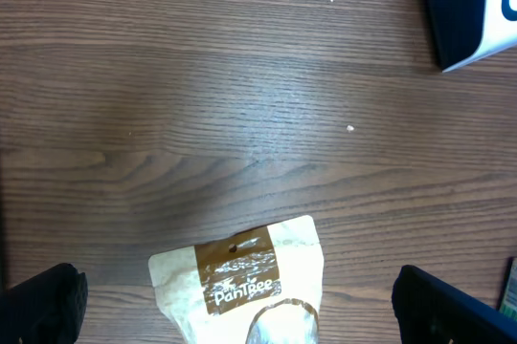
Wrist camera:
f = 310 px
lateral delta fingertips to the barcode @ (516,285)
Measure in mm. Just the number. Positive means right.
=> +281
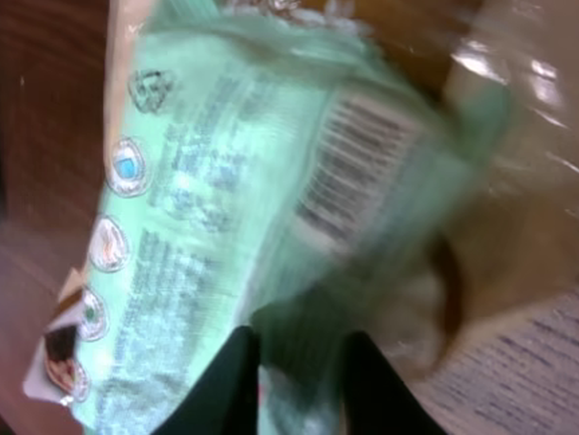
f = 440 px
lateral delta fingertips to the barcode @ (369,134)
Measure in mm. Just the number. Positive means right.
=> +10
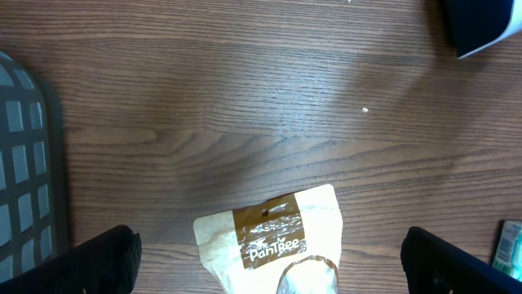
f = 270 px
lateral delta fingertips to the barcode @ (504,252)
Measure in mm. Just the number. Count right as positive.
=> +281
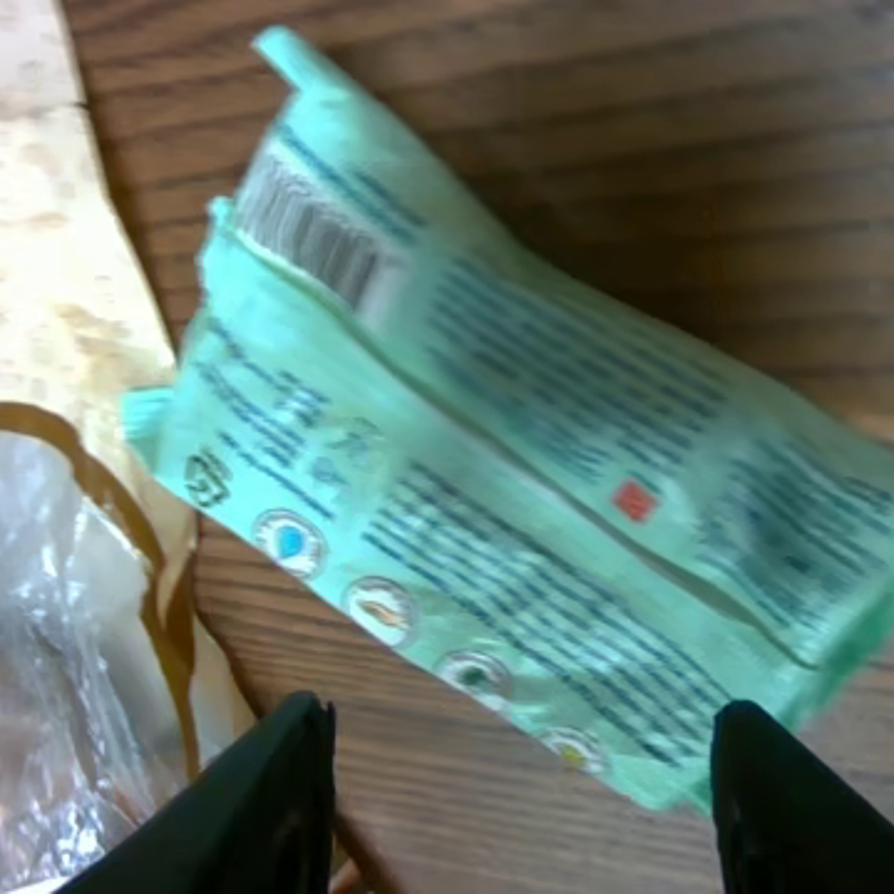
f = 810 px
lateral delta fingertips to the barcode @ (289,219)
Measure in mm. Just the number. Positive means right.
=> -37
